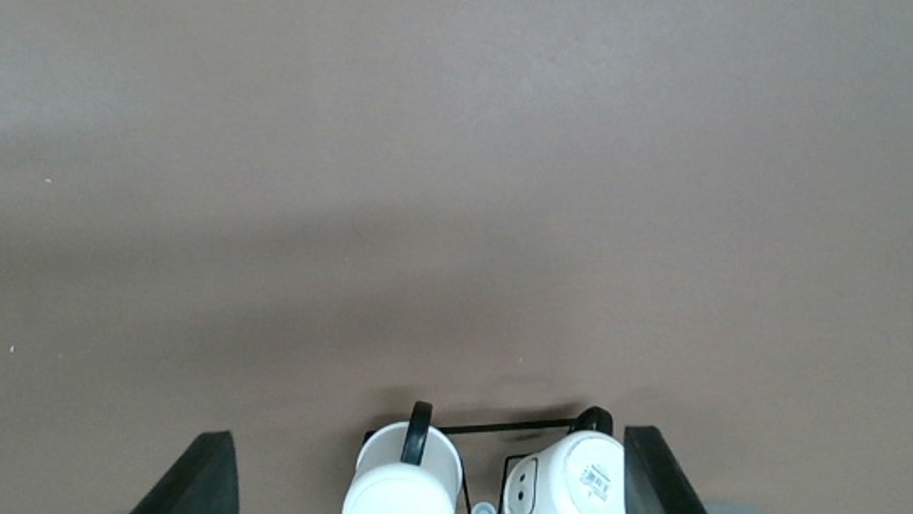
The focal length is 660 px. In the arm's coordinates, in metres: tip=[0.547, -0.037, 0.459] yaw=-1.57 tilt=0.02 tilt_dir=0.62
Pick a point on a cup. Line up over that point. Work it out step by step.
Cup: at (405, 487)
Where the gripper would land: (464, 213)
Error right in the image ≈ -0.046 m
Error up in the image ≈ -0.197 m
Image right, in the arm's axes = (cos(yaw), sin(yaw)) = (cos(-1.57), sin(-1.57)) = (0.001, -1.000)
Image up, in the arm's axes = (-sin(yaw), cos(yaw)) = (1.000, 0.001)
Move = error right × image right + error up × image up = -0.046 × (0.001, -1.000) + (-0.197) × (1.000, 0.001) = (-0.197, 0.046) m
Target = tip + move = (0.547, -0.037) + (-0.197, 0.046) = (0.350, 0.009) m
Length of the move = √((-0.197)² + 0.046²) = 0.202 m
Lined up before the move (within 0.02 m)? 0.202 ≥ 0.02, so no
